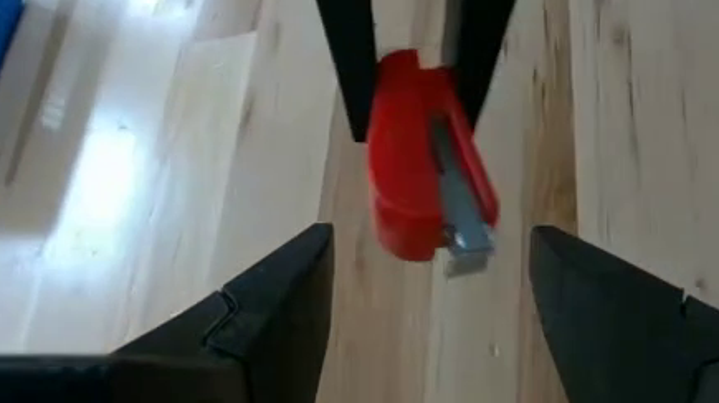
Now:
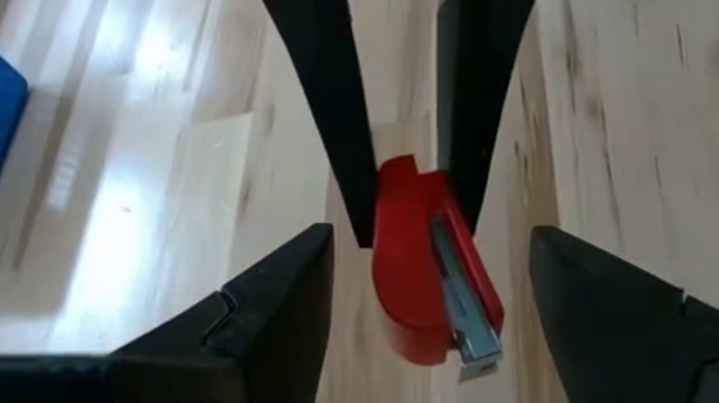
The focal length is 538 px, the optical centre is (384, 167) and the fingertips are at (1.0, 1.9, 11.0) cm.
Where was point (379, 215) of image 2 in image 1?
[376, 109]
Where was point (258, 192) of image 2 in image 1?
[261, 112]
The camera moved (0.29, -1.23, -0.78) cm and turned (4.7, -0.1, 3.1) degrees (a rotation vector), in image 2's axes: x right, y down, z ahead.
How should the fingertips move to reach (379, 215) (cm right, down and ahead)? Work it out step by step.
Match in image 1: (376, 109)
Lens distortion: small
With the camera's turn undone = (376, 109) rotated by (-4.7, 0.1, -3.1) degrees = (375, 154)
Shift in y = 154 − 215 = -61 px
Pixels from centre = 154 − 167 = -13 px
Depth = (focal length × move down − pixels from centre × move ahead) / shift = (538 × (-1.23) − (-13) × (-0.78)) / (-61) = (-661.74 − 10.14) / (-61) = -671.88 / (-61) = 11.0 cm
Right of the camera = (x − centre x) × depth / focal length = (379 − 384) × 11.0 / 538 = -0.1 cm
Down from the camera = (y − centre y) × depth / focal length = (215 − 167) × 11.0 / 538 = 1.0 cm
Offset = (right, down, depth) − fingertips = (-0.1, 1.0, 11.0) − (1.0, 1.9, 11.0) = (-1.1, -0.9, 0.0) cm
Would closing now pinch that exact spot? yes
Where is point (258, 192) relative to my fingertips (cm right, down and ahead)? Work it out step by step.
Match in image 1: (261, 112)
Lens distortion: small
With the camera's turn undone = (261, 112) rotated by (-4.7, 0.1, -3.1) degrees = (261, 163)
Shift in y = 163 − 192 = -29 px
Pixels from centre = 163 − 167 = -4 px
Depth = (focal length × move down − pixels from centre × move ahead) / shift = (538 × (-1.23) − (-4) × (-0.78)) / (-29) = (-661.74 − 3.12) / (-29) = -664.86 / (-29) = 22.9 cm
Right of the camera = (x − centre x) × depth / focal length = (258 − 384) × 22.9 / 538 = -5.4 cm
Down from the camera = (y − centre y) × depth / focal length = (192 − 167) × 22.9 / 538 = 1.1 cm
Offset = (right, down, depth) − fingertips = (-5.4, 1.1, 22.9) − (1.0, 1.9, 11.0) = (-6.4, -0.8, 11.9) cm
Would closing now pinch that exact spot? no
